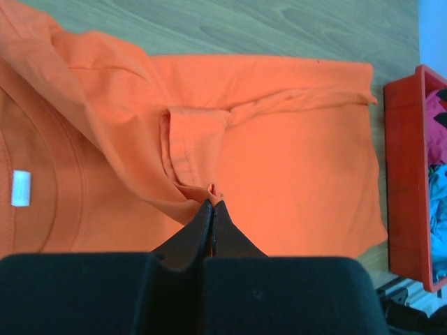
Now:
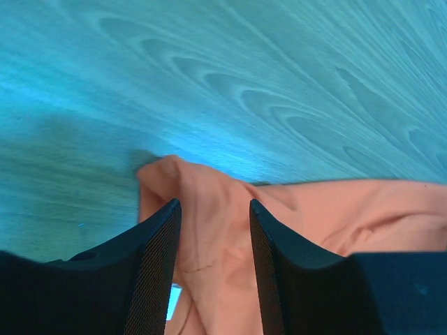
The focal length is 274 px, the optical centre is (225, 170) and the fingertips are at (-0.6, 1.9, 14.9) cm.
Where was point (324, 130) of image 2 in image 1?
[168, 11]
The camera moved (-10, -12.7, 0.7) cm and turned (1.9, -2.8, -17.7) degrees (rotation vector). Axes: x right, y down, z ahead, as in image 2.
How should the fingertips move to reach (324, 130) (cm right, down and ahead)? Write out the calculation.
Match in image 1: (168, 11)
Lens distortion: small
Without the rotation = (168, 11) rotated by (-1.9, 2.8, 17.7) degrees = (231, 16)
Shift in y = 16 - 130 = -114 px
Pixels from centre = 16 - 170 = -154 px
Depth = (focal length * move down - pixels from centre * move ahead) / shift = (274 * (-12.7) - (-154) * 0.7) / (-114) = (-3479.8 - (-107.8)) / (-114) = -3372 / (-114) = 29.6 cm
Right of the camera = (x - centre x) * depth / focal length = (324 - 225) * 29.6 / 274 = 10.7 cm
Down from the camera = (y - centre y) * depth / focal length = (130 - 170) * 29.6 / 274 = -4.3 cm
Offset = (right, down, depth) - fingertips = (10.7, -4.3, 29.6) - (-0.6, 1.9, 14.9) = (11.3, -6.2, 14.7) cm
Is that point where the fingertips would close? no
